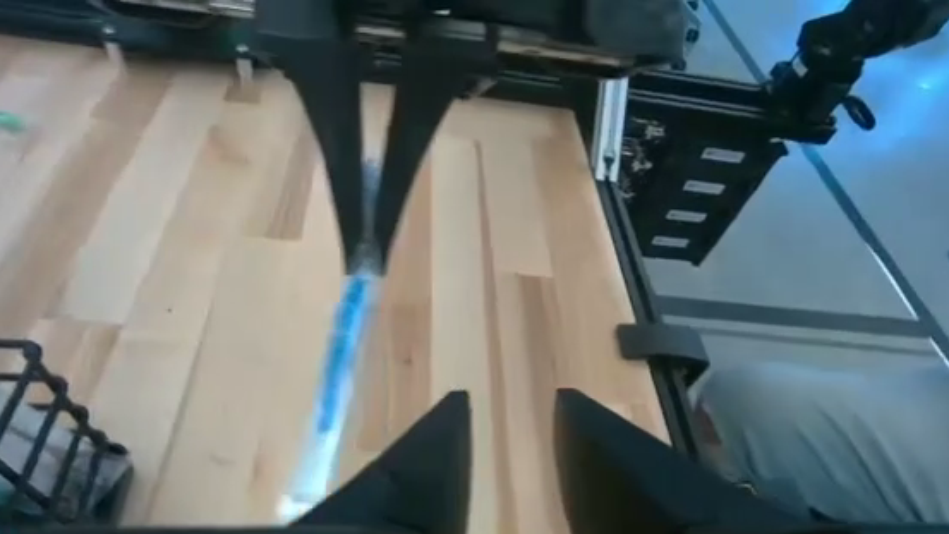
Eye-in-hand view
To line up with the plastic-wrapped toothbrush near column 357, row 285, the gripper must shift left.
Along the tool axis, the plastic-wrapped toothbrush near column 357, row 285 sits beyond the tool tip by 0.08 m.
